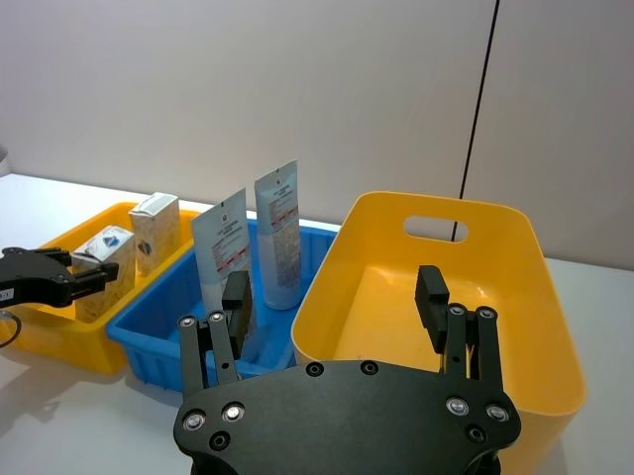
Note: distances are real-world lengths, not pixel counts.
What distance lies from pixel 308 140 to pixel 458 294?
0.330m

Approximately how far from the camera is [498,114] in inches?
20.90

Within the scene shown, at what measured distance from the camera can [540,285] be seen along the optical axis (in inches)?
14.05

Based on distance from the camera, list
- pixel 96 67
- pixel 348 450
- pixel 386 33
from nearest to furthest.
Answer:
pixel 348 450, pixel 386 33, pixel 96 67

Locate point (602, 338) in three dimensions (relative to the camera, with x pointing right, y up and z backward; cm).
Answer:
(33.2, -12.1, -45.0)

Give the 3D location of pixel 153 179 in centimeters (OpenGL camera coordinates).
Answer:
(-33.0, 11.2, -77.2)

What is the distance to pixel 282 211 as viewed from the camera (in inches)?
16.43

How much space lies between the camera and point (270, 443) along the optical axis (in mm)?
103

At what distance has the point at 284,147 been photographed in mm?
651

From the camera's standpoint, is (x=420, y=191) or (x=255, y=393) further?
(x=420, y=191)

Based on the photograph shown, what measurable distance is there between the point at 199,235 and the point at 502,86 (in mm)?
442

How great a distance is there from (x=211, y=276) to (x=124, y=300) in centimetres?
11.5

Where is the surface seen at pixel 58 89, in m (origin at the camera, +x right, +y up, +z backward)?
(-0.498, 0.281, -0.738)

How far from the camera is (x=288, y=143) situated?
2.117ft

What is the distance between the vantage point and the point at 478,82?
519 millimetres

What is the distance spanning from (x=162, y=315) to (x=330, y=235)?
0.217 meters

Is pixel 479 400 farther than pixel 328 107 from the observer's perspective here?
No

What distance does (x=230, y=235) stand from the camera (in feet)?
1.128

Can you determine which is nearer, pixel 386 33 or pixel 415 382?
pixel 415 382

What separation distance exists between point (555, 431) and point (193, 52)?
0.661 metres

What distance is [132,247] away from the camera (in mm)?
417

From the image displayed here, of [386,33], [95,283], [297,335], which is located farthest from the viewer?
[386,33]

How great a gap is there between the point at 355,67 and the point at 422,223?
0.264m
